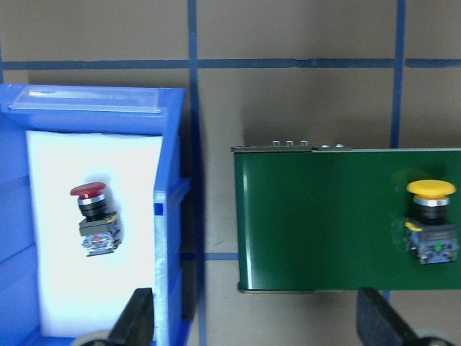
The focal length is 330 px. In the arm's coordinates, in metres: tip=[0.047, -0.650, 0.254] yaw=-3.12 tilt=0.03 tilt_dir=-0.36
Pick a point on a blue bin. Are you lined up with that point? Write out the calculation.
Blue bin: at (65, 109)
Where the gripper would land: (250, 210)
Offset right in the image: about -0.191 m
Offset up in the image: about 0.109 m
Image right, in the arm's axes = (cos(yaw), sin(yaw)) = (cos(-3.12), sin(-3.12)) = (-1.000, -0.022)
Image up, in the arm's axes = (-sin(yaw), cos(yaw)) = (0.022, -1.000)
Move = offset right * image right + offset up * image up = -0.191 * (-1.000, -0.022) + 0.109 * (0.022, -1.000) = (0.193, -0.105) m
New position = tip + move = (0.047, -0.650) + (0.193, -0.105) = (0.240, -0.755) m
Distance to move = sqrt(0.193^2 + (-0.105)^2) = 0.220 m
Lined up (within 0.02 m)? 0.220 >= 0.02, so no
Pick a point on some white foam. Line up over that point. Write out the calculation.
White foam: at (85, 291)
Where the gripper would land: (250, 210)
Offset right in the image: about -0.205 m
Offset up in the image: about -0.108 m
Image right, in the arm's axes = (cos(yaw), sin(yaw)) = (cos(-3.12), sin(-3.12)) = (-1.000, -0.022)
Image up, in the arm's axes = (-sin(yaw), cos(yaw)) = (0.022, -1.000)
Move = offset right * image right + offset up * image up = -0.205 * (-1.000, -0.022) + (-0.108) * (0.022, -1.000) = (0.203, 0.113) m
New position = tip + move = (0.047, -0.650) + (0.203, 0.113) = (0.250, -0.537) m
Distance to move = sqrt(0.203^2 + 0.113^2) = 0.232 m
Lined up to begin with (within 0.02 m)? 0.232 >= 0.02, so no
